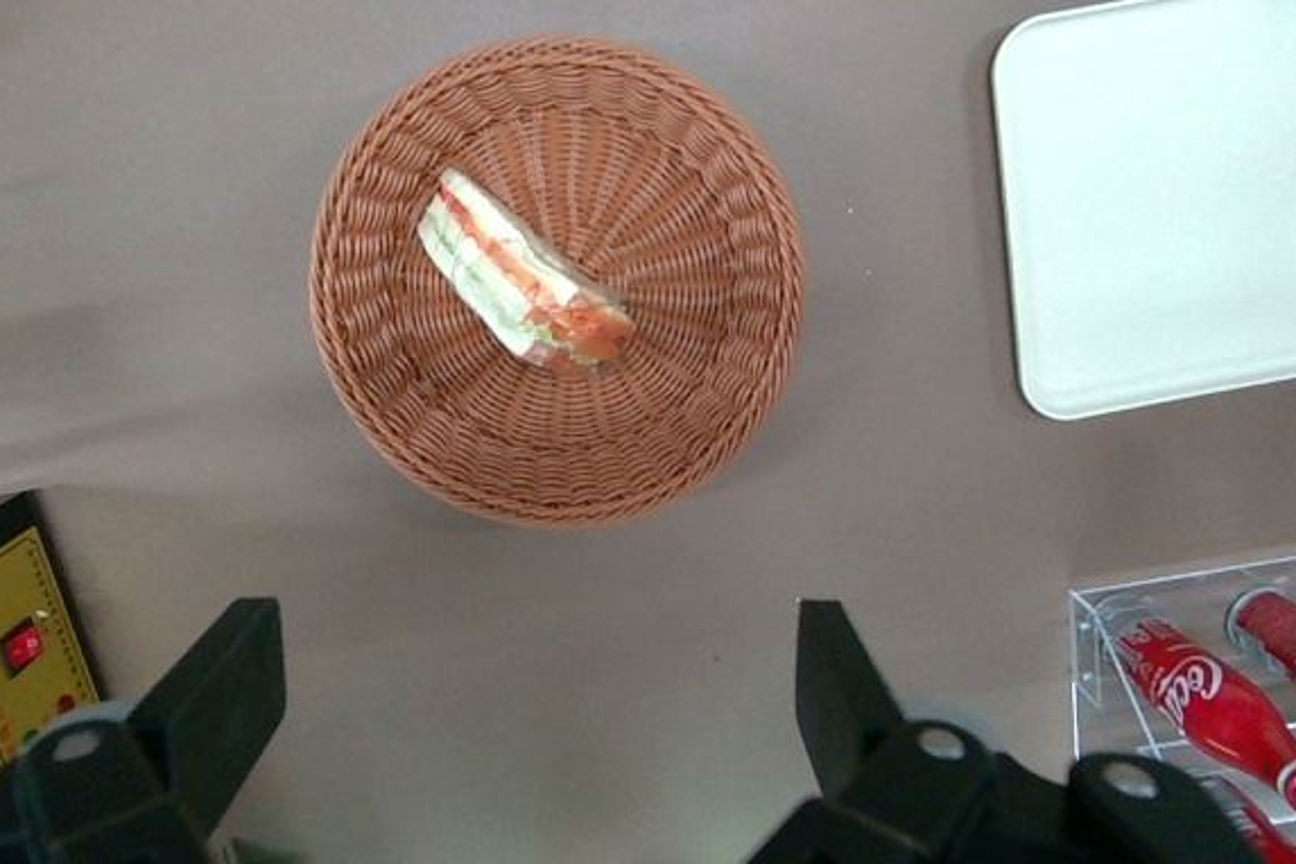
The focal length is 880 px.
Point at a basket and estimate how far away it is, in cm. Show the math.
Position in the image: (663, 390)
Opposite edges: (310, 281), (801, 281)
Apparent span = 801 − 310 = 491 px
True span ≈ 28.8 cm
Distance from the camera = focal length × true span / apparent span = 880 × 28.8 / 491 = 51.6 cm
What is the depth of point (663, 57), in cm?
54.9
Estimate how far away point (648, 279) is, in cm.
56.0
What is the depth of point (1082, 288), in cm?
58.1
